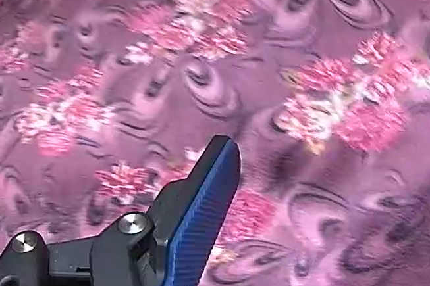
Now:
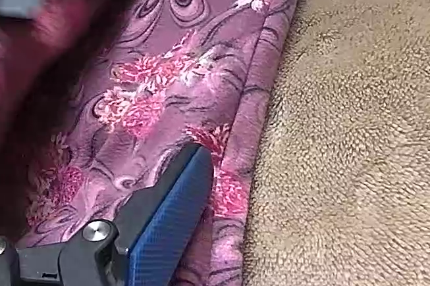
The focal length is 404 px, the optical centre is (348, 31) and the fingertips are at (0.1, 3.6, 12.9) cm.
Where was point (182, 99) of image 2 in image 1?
out of view
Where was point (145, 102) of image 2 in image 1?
[369, 112]
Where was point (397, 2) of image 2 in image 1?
out of view
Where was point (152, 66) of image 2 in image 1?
[341, 71]
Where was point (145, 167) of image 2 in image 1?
[404, 181]
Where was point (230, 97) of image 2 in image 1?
out of view
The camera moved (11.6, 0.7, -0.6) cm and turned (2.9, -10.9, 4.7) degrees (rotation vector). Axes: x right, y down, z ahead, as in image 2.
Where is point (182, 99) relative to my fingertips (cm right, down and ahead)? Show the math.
Match in image 1: out of view, so can't triangulate
Estimated depth: about 13.2 cm
Right of the camera: about -5.8 cm
Down from the camera: about 2.4 cm
From the fingertips = (right, down, depth) - fingertips = (-5.8, 2.4, 13.2) - (0.1, 3.6, 12.9) = (-5.9, -1.2, 0.3) cm
Would the fingertips close on that exact spot? no
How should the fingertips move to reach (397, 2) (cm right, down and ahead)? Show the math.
Match in image 1: out of view, so can't triangulate
Estimated depth: about 16.0 cm
Right of the camera = (x - centre x) * depth / focal length = (397 - 348) * 16.0 / 404 = 1.9 cm
Down from the camera = (y - centre y) * depth / focal length = (2 - 31) * 16.0 / 404 = -1.1 cm
From the fingertips = (right, down, depth) - fingertips = (1.9, -1.1, 16.0) - (0.1, 3.6, 12.9) = (1.8, -4.7, 3.1) cm
Would the fingertips close on that exact spot? no
